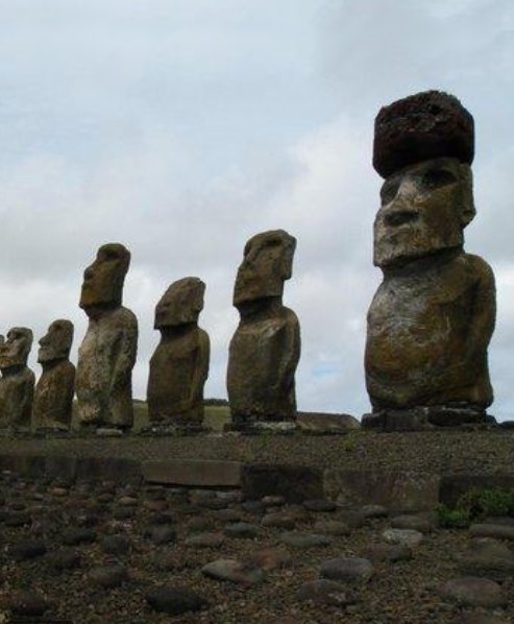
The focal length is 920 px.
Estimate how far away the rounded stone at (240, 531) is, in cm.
531.6
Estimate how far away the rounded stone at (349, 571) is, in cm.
420.3
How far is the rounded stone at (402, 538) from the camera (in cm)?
485.2
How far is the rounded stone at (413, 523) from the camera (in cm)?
508.6
